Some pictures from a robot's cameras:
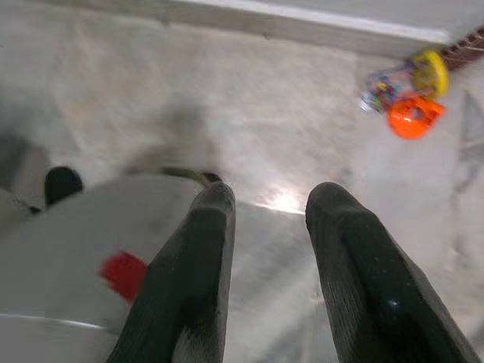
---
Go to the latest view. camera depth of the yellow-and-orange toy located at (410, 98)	23 in
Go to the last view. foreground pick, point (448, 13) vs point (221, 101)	point (448, 13)
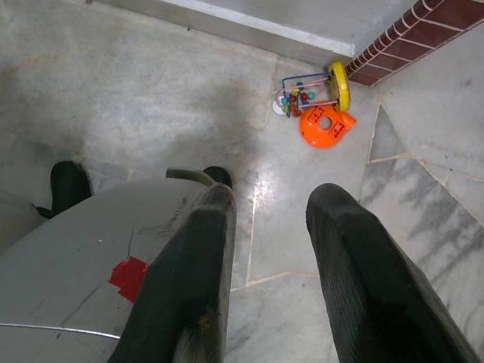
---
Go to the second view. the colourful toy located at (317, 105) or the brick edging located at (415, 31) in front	the brick edging
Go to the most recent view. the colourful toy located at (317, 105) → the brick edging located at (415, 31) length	9 in
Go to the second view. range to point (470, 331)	26 in
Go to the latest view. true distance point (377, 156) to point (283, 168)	7 in
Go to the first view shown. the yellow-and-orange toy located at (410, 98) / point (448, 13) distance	6 in
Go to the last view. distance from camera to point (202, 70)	24 in
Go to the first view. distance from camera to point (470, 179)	24 in
